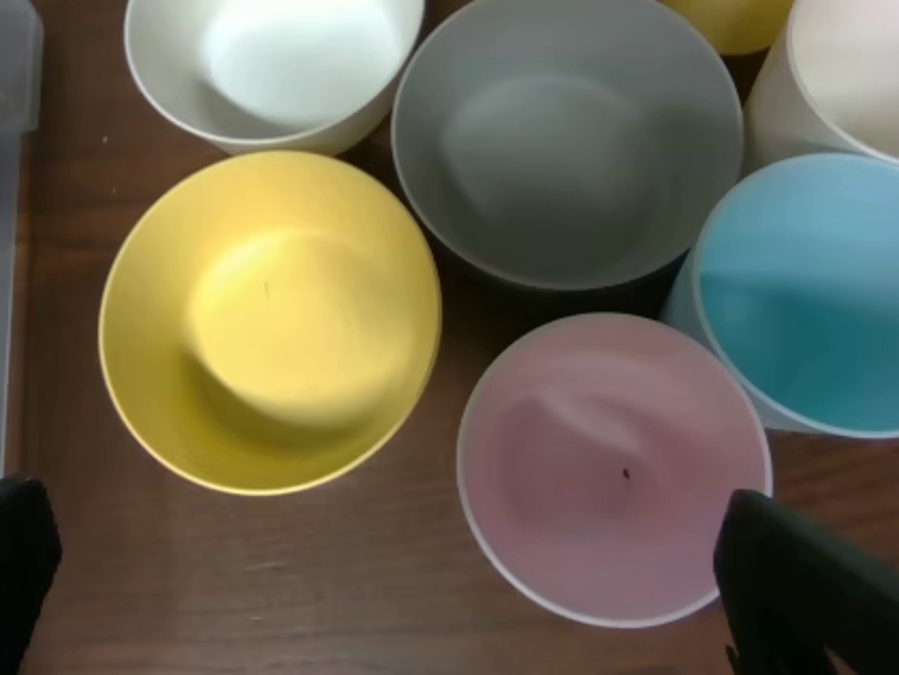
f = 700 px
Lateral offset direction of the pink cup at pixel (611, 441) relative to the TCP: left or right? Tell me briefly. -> Right, I think.
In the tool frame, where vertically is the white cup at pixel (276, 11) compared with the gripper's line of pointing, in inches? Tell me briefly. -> Should be 2.1 inches up.
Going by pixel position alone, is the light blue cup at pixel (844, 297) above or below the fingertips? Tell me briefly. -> In the photo, the light blue cup at pixel (844, 297) is above the fingertips.
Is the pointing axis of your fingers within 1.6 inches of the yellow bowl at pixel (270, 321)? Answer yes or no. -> no
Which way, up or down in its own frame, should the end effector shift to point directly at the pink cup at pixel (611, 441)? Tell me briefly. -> Shift down.
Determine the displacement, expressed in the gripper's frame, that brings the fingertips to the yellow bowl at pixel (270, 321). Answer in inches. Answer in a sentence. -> Go 1.7 inches to the left, 2.2 inches down and 6.9 inches forward.
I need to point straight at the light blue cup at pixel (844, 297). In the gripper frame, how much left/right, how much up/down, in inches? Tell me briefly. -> Go 6.2 inches to the right and 1.1 inches down.
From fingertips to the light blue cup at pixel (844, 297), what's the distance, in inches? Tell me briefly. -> roughly 8.3 inches
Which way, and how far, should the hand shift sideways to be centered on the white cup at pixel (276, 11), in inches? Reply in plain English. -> Roughly 1.9 inches to the left for the white cup at pixel (276, 11).
